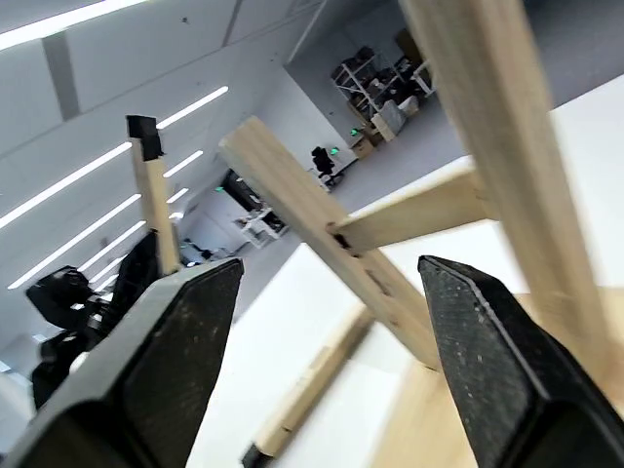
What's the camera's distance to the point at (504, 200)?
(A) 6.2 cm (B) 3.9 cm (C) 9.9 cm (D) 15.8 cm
(C)
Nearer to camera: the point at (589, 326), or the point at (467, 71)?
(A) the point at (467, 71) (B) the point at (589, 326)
(A)
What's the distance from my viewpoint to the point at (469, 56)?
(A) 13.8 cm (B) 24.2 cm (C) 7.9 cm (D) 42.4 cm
(C)
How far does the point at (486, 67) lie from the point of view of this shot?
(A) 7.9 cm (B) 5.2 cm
(A)
